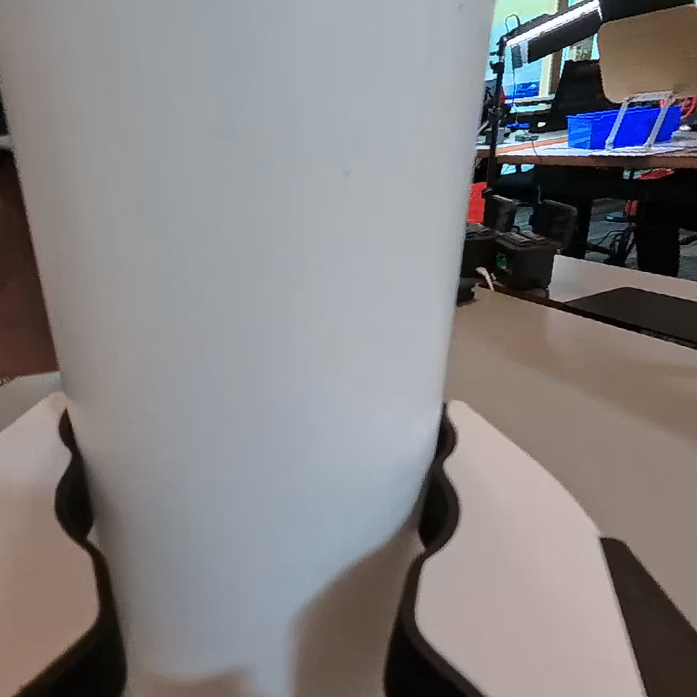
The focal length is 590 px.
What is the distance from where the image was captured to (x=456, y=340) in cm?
61.2

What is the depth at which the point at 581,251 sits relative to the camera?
2.709 m

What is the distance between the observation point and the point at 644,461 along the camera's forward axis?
401 millimetres

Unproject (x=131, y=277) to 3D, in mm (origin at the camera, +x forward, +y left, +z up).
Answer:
(78, 30, 9)

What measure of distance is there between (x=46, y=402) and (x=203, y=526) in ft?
0.150

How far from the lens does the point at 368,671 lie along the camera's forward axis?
0.112 m

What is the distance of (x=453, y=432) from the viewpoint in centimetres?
11.7

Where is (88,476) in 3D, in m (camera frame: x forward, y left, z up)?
(0.099, 0.048, -0.024)

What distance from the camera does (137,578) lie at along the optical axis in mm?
99

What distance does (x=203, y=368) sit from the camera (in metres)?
0.082

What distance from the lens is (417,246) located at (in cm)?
8.8

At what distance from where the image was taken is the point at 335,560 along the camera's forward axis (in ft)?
0.323

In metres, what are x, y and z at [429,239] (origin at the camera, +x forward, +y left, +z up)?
(0.089, -0.011, 0.015)
